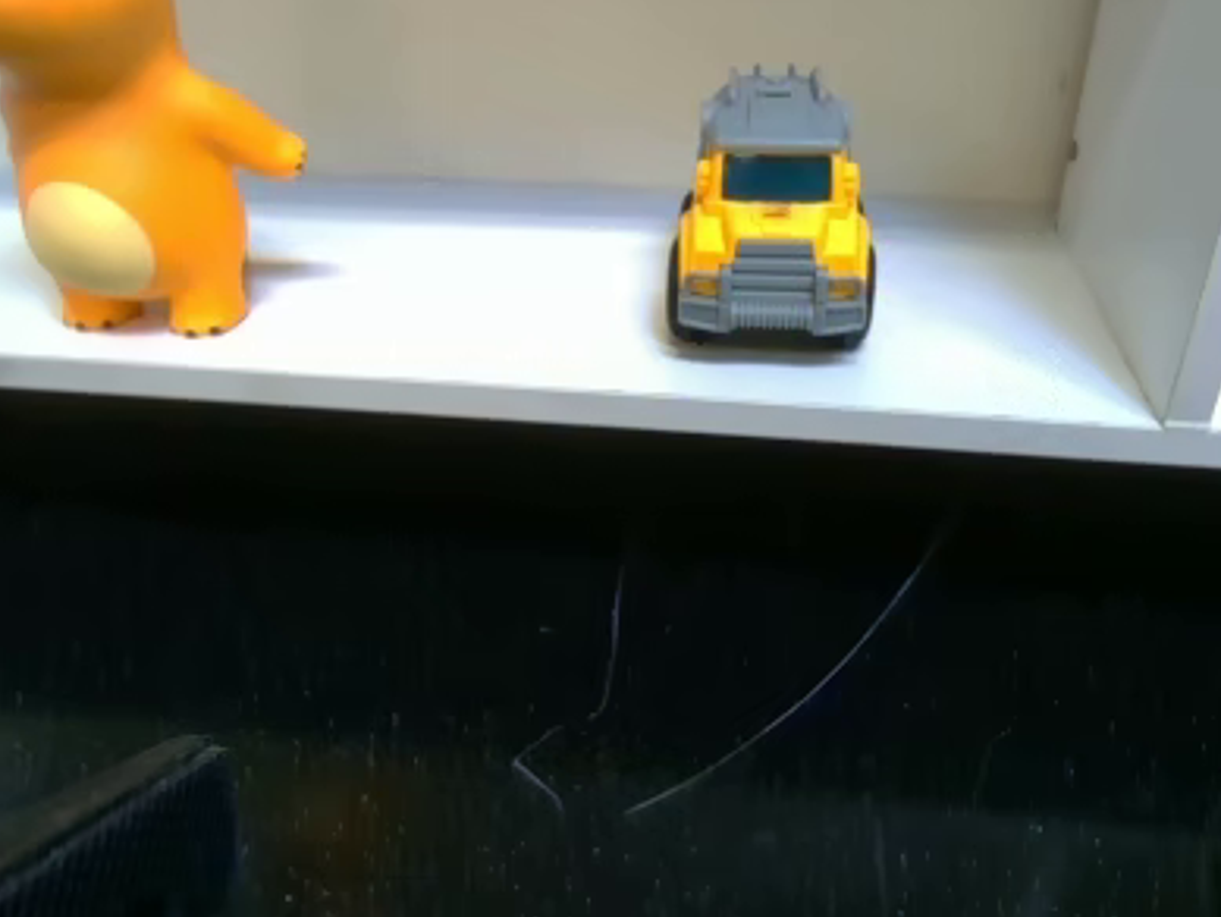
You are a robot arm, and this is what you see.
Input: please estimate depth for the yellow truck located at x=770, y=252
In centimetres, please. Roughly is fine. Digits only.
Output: 29
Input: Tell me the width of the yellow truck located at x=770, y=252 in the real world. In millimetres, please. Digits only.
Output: 51
